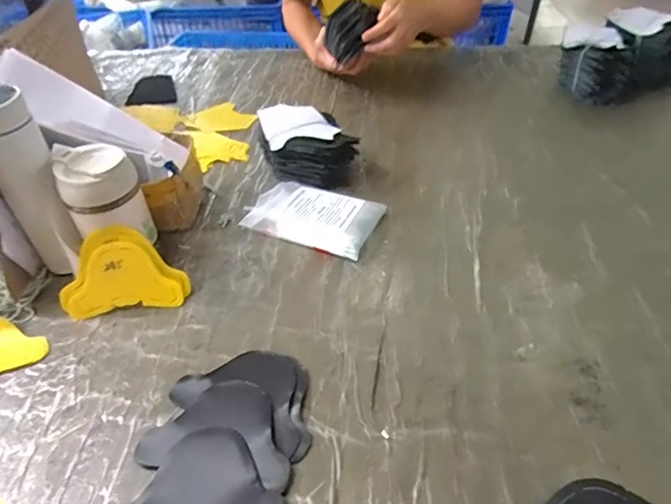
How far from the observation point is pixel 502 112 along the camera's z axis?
88.4 centimetres

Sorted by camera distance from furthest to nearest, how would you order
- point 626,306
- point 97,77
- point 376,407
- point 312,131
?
point 97,77 → point 312,131 → point 626,306 → point 376,407

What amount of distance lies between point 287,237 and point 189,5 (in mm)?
2003

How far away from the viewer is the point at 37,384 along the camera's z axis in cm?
50.5

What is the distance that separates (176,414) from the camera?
1.537 ft

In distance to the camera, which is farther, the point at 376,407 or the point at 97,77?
the point at 97,77

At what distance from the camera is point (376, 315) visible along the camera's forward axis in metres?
0.558

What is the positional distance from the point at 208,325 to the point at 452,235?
331 mm

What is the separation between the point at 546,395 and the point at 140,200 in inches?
19.41

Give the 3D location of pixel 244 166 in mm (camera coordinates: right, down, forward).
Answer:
(-150, -141, 803)

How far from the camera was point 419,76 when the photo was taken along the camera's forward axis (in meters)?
1.002

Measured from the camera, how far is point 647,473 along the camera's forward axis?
1.349ft

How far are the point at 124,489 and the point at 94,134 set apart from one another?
417 millimetres

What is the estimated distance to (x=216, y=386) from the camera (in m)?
0.483

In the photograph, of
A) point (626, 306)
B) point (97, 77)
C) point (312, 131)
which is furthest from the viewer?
point (97, 77)

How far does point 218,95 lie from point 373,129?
341 millimetres

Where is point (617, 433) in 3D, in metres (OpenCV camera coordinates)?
(0.255, 0.164, 0.440)

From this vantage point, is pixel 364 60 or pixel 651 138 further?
pixel 364 60

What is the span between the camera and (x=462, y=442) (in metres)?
0.439

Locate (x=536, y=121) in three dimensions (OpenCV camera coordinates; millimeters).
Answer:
(351, -228, 849)

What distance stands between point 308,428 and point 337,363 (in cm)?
7.9

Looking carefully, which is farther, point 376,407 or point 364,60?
point 364,60

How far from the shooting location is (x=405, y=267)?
1.996ft
